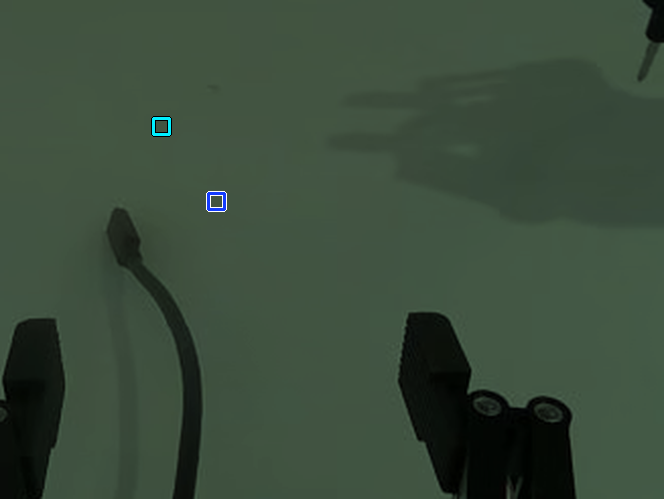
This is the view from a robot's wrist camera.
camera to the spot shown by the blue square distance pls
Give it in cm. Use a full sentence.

The spot shown by the blue square sits 34.5 cm from the camera.

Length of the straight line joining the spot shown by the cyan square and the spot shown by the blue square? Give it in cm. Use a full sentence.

The direct distance between the spot shown by the cyan square and the spot shown by the blue square works out to 6.7 cm.

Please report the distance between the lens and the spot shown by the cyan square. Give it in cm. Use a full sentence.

The spot shown by the cyan square lies at roughly 38.8 cm from the camera.

